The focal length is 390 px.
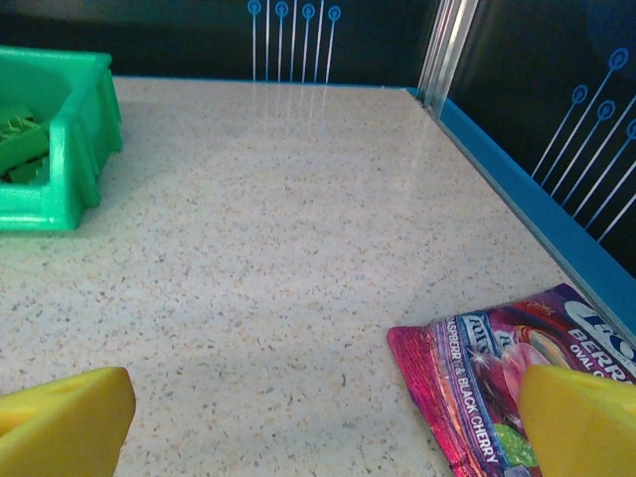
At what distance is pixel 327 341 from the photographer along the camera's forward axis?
24.1 cm

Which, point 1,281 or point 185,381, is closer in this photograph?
point 185,381

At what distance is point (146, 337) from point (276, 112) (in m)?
0.331

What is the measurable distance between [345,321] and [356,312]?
0.037 feet

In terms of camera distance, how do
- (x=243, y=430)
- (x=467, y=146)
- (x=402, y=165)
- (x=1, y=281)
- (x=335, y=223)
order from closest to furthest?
1. (x=243, y=430)
2. (x=1, y=281)
3. (x=335, y=223)
4. (x=402, y=165)
5. (x=467, y=146)

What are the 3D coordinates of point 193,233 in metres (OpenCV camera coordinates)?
(-0.097, -0.007, 0.300)

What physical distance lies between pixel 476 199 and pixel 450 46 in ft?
1.009

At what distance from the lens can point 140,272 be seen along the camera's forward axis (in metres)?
0.265

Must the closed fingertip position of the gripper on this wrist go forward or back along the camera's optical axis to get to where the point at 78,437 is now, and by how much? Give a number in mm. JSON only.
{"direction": "back", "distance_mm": 20}

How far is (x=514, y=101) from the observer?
0.467 meters

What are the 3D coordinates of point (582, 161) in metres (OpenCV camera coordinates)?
(0.259, -0.080, 0.379)

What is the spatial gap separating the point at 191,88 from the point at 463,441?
19.48 inches

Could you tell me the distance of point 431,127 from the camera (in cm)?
49.3

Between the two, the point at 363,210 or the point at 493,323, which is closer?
the point at 493,323

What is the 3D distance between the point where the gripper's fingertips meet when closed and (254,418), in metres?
0.127

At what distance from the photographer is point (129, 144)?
386 mm

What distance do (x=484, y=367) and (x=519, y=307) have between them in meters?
0.057

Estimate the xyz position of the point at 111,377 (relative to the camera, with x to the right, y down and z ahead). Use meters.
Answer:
(-0.046, 0.030, 0.085)

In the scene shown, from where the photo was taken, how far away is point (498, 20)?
1.603ft

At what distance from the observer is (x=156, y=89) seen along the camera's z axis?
0.489 metres

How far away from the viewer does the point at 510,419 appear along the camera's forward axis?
0.610 feet

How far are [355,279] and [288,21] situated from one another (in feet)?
1.388

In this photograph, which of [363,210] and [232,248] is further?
[363,210]

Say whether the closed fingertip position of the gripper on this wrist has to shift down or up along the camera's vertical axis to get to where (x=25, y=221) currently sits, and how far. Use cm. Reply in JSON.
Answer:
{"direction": "up", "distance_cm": 4.8}

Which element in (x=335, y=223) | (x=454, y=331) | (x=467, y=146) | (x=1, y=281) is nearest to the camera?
(x=454, y=331)

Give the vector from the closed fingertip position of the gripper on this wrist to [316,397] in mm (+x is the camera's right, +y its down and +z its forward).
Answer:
(-3, 51, 120)

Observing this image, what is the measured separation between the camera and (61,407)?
0.070 m
